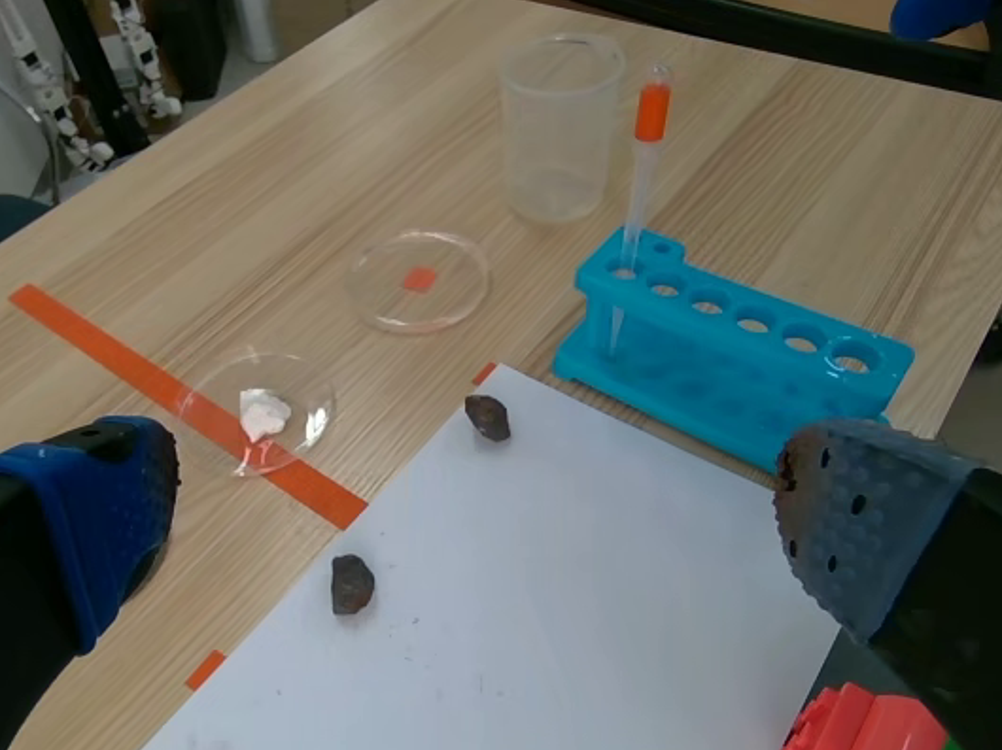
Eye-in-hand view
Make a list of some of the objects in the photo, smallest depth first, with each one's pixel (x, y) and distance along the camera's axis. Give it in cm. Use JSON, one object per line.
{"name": "test tube", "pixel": [655, 95], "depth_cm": 30.4}
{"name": "dark brown rock", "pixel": [352, 582], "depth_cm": 33.4}
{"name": "dark brown rock", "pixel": [486, 414], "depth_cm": 38.4}
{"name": "blue test tube rack", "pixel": [738, 369], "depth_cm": 38.8}
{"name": "white crumpled piece", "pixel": [263, 414], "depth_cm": 40.7}
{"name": "clear petri dish", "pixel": [208, 412], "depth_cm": 43.1}
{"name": "clear petri dish", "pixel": [411, 282], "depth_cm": 48.0}
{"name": "clear plastic cup", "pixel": [558, 91], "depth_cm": 48.6}

